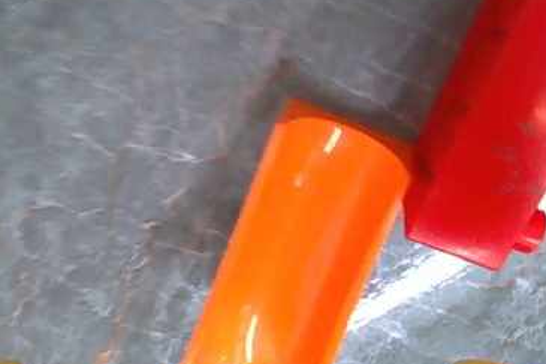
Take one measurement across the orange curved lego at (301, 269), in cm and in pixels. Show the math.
True size ≈ 3.1 cm
Opposite edges: (231, 242), (359, 293)
Apparent size = √((359 − 231)² + (293 − 242)²) = 138 px
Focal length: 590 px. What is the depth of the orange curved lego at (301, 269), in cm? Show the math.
Depth = focal length × true size ÷ apparent size = 590 × 3.1 ÷ 138 = 13.3 cm
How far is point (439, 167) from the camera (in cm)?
10.8
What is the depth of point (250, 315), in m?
0.138
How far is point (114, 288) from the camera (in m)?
0.178
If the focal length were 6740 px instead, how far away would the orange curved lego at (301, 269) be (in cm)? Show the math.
Depth = focal length × true size ÷ apparent size = 6740 × 3.1 ÷ 138 = 151.4 cm
